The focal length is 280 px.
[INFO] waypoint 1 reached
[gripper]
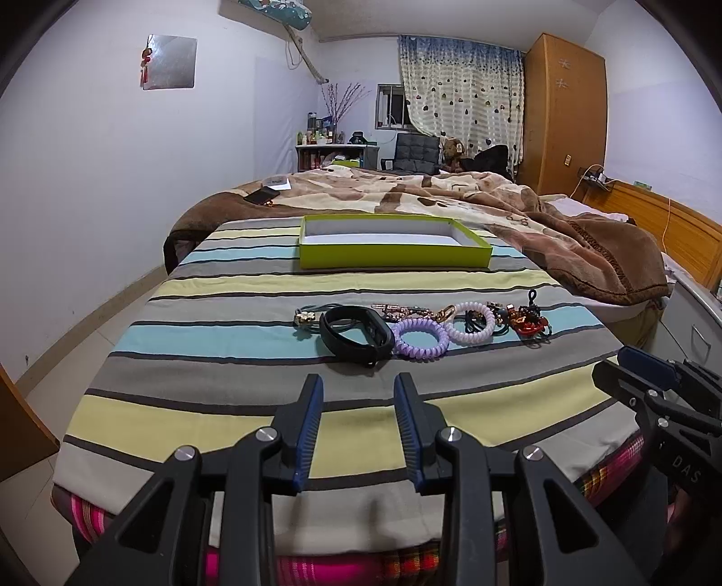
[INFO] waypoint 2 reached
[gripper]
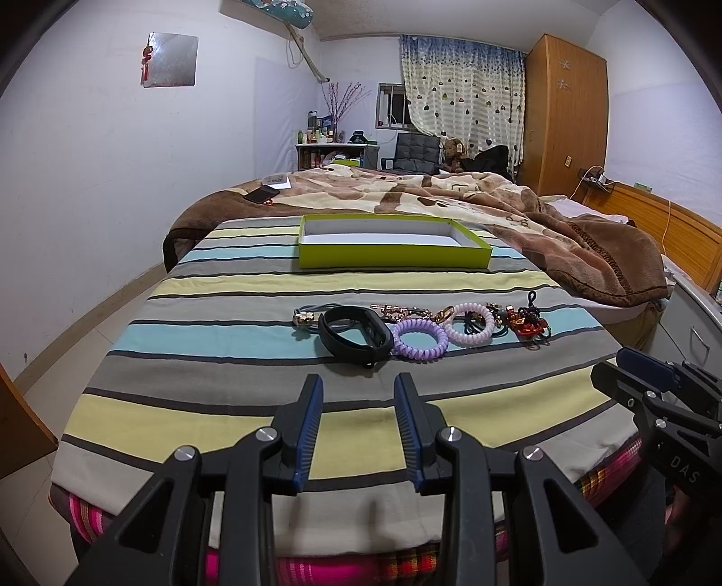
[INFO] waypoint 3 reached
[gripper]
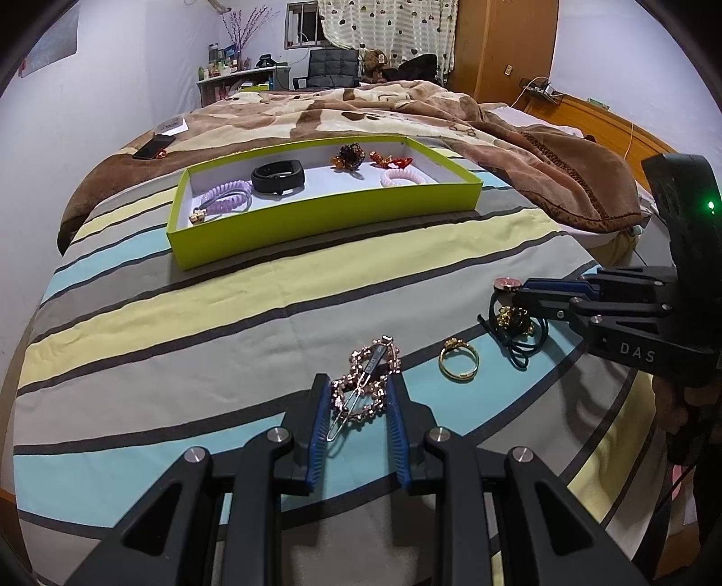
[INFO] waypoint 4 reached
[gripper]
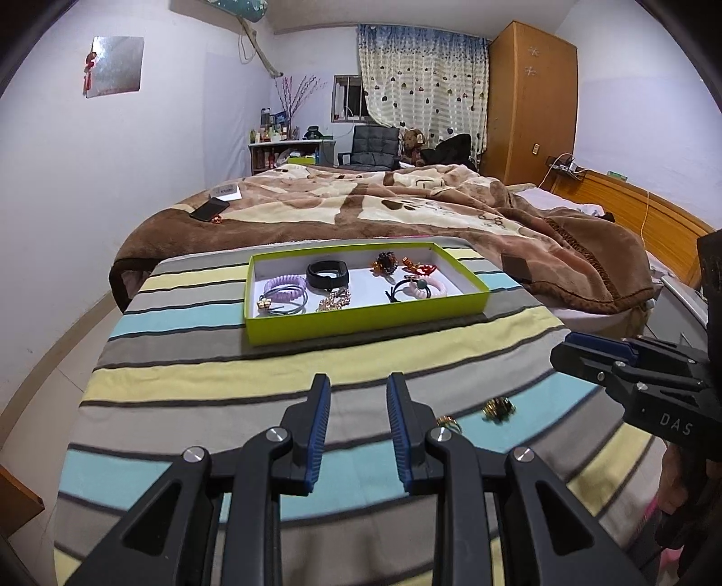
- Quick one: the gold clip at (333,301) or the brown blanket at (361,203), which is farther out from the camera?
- The brown blanket.
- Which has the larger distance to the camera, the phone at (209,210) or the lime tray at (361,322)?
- The phone.
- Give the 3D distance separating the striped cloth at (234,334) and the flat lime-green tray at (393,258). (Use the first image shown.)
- 22.1 cm.
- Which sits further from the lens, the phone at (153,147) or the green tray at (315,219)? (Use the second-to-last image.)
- The phone.
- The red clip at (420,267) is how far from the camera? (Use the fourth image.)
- 38.6 cm.
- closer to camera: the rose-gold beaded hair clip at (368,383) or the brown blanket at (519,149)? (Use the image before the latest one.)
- The rose-gold beaded hair clip.
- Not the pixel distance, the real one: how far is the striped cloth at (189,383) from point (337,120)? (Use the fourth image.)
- 289.3 cm.
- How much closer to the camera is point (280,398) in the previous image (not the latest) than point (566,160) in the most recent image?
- 115.9 cm.
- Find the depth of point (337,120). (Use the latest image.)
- 232.3 cm.
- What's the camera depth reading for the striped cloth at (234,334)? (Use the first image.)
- 23.5 cm.
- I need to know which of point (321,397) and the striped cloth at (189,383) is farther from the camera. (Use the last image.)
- The striped cloth at (189,383).
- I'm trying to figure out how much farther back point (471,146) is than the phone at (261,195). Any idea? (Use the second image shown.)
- 129.7 cm.
